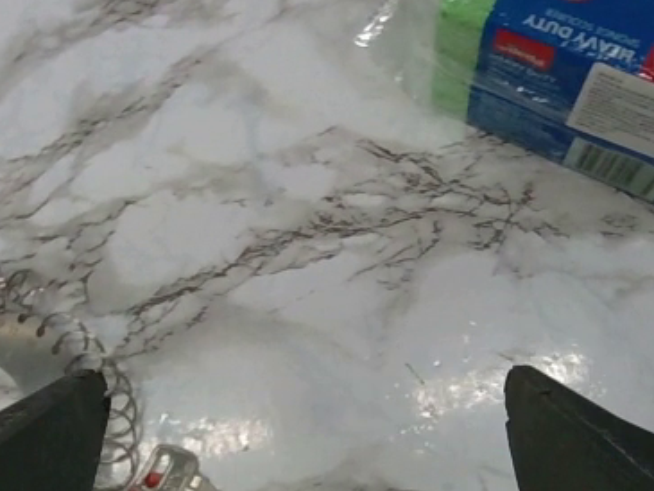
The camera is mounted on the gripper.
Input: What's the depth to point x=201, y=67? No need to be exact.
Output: 34 centimetres
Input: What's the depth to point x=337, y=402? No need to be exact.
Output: 29 centimetres
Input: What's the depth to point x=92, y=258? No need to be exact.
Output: 32 centimetres
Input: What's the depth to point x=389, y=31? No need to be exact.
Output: 34 centimetres
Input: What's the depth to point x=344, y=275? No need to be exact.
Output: 30 centimetres
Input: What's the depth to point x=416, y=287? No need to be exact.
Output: 30 centimetres
